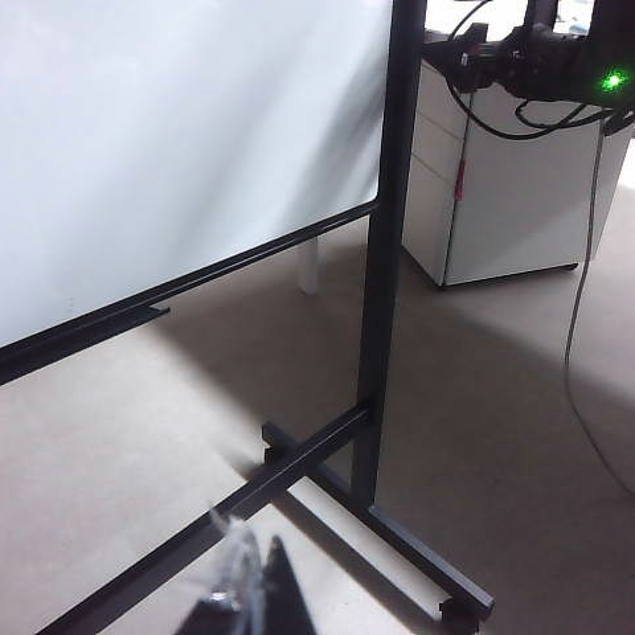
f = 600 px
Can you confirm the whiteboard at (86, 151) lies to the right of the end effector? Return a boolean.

false

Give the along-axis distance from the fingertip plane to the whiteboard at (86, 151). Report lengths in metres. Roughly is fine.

0.38 metres

